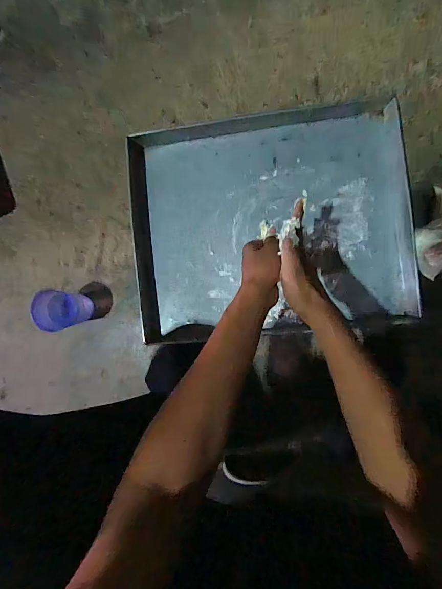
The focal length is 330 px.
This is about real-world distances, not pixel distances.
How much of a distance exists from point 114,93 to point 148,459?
27.97 inches

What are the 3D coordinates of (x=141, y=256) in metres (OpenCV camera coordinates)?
(-0.164, -0.078, 0.681)

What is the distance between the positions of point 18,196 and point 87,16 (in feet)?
1.33

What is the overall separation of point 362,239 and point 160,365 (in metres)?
0.47

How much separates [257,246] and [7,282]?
0.57 meters

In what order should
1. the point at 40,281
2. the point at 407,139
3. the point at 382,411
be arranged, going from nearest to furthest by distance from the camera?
the point at 382,411 < the point at 407,139 < the point at 40,281

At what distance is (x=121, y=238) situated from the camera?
69.3 cm

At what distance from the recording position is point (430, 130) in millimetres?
634

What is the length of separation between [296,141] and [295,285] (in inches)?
14.76

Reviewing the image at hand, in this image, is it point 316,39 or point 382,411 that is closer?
point 382,411

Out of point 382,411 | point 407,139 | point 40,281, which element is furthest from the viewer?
point 40,281

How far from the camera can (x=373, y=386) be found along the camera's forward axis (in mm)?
353

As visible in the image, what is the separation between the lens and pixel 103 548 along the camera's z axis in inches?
10.07

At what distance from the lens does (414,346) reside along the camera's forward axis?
646 mm

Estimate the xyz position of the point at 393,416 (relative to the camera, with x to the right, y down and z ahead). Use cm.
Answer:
(17.6, 12.5, 33.5)

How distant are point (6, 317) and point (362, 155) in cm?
81.7

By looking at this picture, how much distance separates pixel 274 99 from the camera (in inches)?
26.30

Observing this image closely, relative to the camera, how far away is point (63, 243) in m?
0.70

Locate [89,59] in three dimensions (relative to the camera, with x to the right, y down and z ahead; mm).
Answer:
(-277, -496, 692)

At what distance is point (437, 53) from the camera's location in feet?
2.10

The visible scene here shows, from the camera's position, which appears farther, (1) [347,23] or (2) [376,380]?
(1) [347,23]

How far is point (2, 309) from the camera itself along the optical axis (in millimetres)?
716
